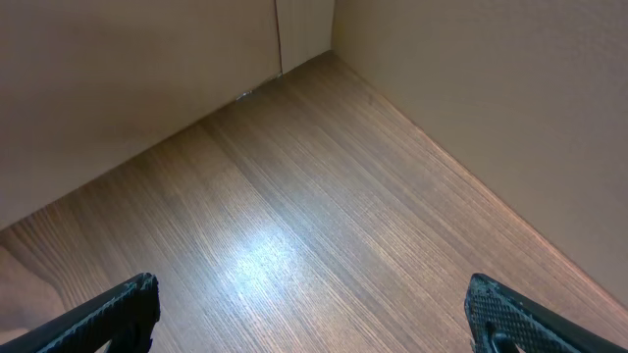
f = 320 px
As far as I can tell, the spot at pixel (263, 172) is 49.6 centimeters from the camera.
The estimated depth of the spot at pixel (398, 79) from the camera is 51.2 centimeters.
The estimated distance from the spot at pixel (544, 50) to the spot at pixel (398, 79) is 22.1 centimeters.
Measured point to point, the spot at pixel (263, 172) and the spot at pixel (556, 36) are 38.8 centimeters apart.
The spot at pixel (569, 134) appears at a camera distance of 34.0 centimeters.
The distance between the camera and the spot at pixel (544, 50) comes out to 31.4 centimeters.
